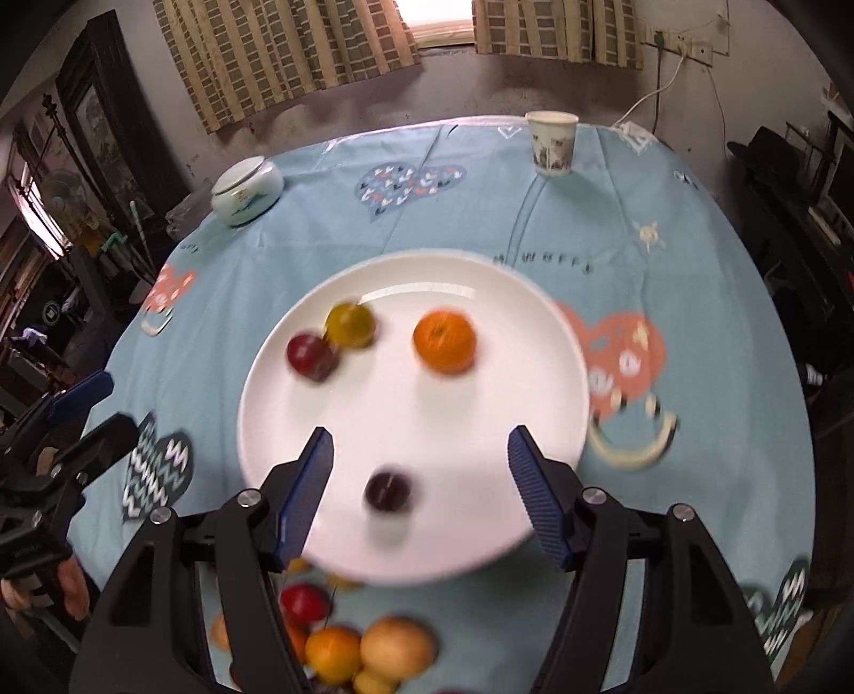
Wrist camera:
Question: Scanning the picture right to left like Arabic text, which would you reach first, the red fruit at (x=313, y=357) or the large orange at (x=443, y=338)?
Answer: the large orange

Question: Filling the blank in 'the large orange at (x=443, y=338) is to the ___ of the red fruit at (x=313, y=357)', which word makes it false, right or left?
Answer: left

